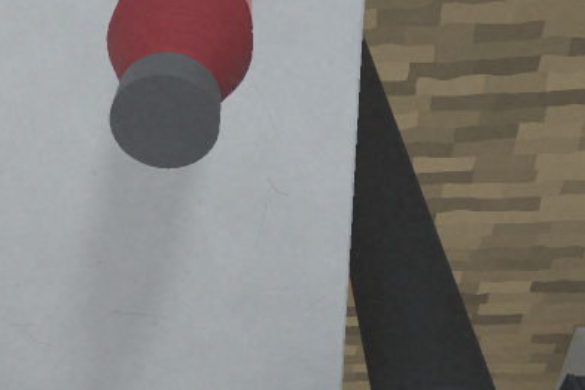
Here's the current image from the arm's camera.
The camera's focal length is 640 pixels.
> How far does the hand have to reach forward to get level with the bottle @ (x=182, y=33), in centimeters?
11.0 centimeters in the pointing direction.
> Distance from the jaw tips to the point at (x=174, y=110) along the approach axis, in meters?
Roughly 0.086 meters.
